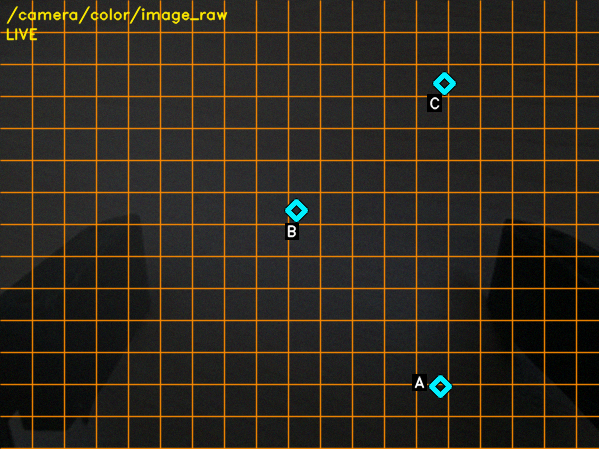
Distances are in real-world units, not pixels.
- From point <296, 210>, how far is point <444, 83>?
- 0.068 m
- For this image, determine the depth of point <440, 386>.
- 0.092 m
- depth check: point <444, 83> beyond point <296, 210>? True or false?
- true
